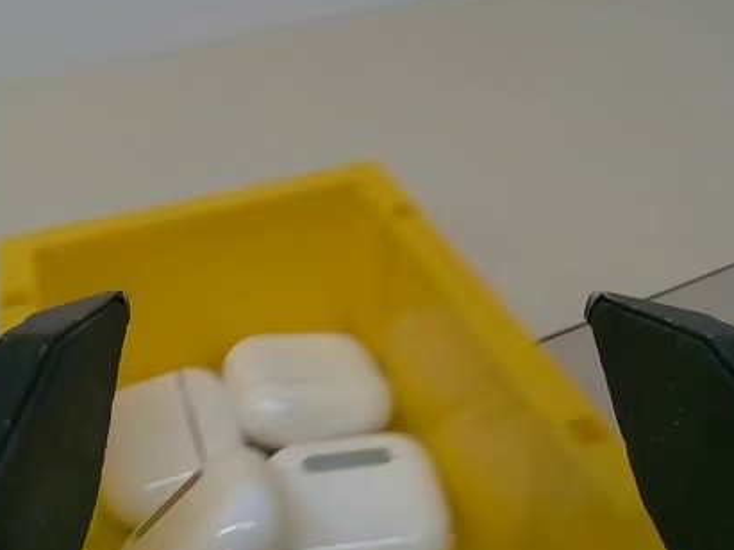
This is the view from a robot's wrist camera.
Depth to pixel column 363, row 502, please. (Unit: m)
0.186 m
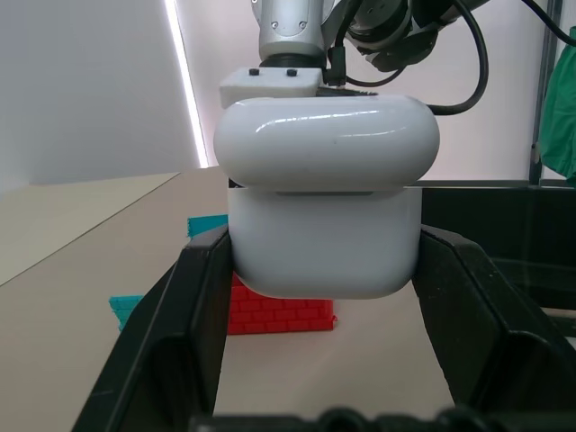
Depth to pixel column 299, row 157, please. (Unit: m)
0.073 m
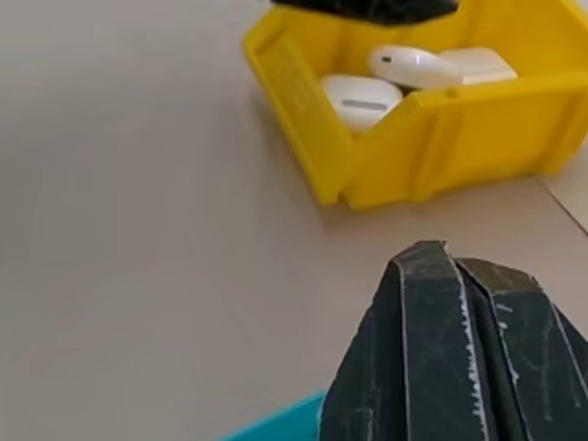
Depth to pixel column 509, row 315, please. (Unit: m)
0.070 m
